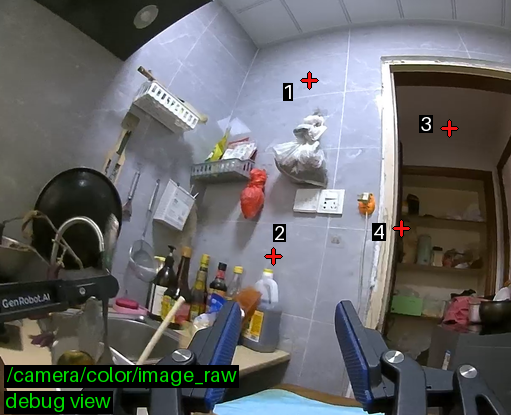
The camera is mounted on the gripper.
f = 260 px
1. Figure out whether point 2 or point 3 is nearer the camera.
point 2
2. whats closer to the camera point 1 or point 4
point 1
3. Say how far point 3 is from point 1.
about 132.7 centimetres
